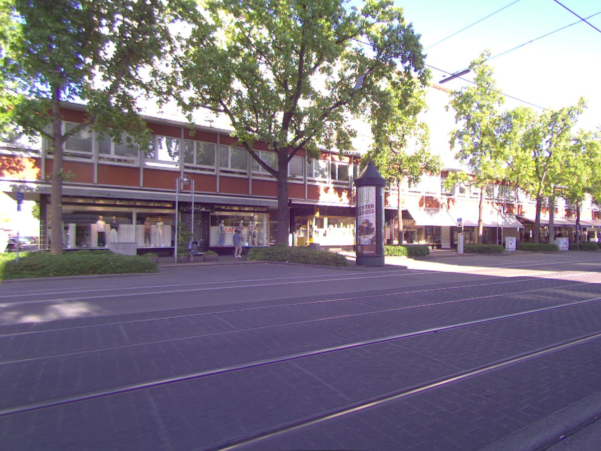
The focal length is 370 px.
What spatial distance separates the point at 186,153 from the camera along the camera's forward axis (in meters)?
23.6

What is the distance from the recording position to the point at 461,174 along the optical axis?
3117 centimetres

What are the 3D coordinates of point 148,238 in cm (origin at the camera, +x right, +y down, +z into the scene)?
(-992, 80, 2510)

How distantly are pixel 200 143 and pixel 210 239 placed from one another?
6.84 meters

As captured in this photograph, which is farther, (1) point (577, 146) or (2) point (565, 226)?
(2) point (565, 226)

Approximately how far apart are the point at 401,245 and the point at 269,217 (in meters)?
12.4

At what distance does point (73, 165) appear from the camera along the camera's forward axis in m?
20.4

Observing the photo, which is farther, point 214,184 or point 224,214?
point 224,214

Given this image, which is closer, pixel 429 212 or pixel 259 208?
pixel 259 208

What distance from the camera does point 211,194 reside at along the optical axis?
2452 centimetres

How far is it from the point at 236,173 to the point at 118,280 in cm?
1352

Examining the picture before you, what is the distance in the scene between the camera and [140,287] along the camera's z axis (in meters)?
11.1

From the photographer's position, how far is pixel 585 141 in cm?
3574

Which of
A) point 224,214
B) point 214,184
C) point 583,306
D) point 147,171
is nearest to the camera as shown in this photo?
point 583,306

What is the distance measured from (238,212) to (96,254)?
45.0 ft

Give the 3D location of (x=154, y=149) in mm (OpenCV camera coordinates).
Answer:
(-8634, -4364, 22635)

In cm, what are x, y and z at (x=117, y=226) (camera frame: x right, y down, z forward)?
(-1151, 7, 2420)

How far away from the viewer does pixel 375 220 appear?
1893cm

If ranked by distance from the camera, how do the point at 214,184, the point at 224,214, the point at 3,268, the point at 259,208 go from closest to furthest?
the point at 3,268 → the point at 214,184 → the point at 259,208 → the point at 224,214

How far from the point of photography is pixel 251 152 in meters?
22.1

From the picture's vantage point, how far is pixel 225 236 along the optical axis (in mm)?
27996

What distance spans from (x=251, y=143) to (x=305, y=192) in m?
7.69

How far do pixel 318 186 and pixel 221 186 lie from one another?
7.77 m
